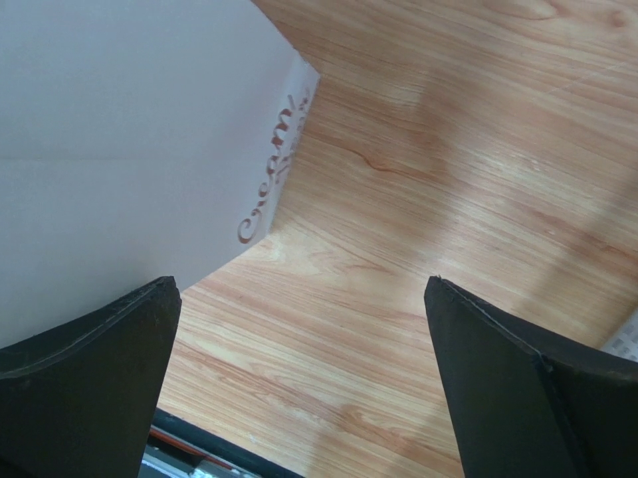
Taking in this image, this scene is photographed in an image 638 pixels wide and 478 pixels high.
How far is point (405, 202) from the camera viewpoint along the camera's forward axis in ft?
0.909

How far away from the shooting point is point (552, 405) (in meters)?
0.074

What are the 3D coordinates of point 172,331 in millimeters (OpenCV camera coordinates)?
(-49, 31, 141)

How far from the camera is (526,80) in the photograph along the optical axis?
249 millimetres

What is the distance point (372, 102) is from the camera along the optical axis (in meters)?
0.265

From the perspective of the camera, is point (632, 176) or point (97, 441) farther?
point (632, 176)

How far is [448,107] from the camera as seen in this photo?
0.259m

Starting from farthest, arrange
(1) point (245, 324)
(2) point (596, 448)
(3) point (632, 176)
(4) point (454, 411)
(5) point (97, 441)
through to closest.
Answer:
(1) point (245, 324) > (3) point (632, 176) > (4) point (454, 411) > (5) point (97, 441) > (2) point (596, 448)

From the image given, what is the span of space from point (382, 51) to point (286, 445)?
297 mm

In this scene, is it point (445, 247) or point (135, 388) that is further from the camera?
point (445, 247)

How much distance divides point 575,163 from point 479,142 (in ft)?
0.184

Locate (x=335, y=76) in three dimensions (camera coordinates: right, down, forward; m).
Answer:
(0.010, -0.101, 0.265)

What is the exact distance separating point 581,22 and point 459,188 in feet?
0.357

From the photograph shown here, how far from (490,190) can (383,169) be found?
6.7 centimetres

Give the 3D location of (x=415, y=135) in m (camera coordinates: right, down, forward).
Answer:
(0.059, -0.064, 0.266)

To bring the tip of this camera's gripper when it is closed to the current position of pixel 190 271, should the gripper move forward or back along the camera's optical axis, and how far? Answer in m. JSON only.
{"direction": "forward", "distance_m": 0.024}

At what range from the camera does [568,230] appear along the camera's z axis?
0.871 ft

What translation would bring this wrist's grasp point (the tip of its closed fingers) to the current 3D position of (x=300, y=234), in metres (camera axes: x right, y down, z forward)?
(-0.007, -0.020, 0.144)

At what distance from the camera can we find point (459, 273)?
28.3cm

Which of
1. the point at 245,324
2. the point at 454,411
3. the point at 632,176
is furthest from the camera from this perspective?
the point at 245,324

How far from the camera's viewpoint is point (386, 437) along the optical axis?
32.3 cm

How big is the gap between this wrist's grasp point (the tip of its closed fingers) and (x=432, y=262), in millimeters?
157

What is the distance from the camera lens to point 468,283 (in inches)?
11.17

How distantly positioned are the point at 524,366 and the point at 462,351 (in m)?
0.032

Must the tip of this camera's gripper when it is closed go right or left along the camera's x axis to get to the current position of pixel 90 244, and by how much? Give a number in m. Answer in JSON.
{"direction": "left", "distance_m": 0.056}

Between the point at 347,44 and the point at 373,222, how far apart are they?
112 millimetres
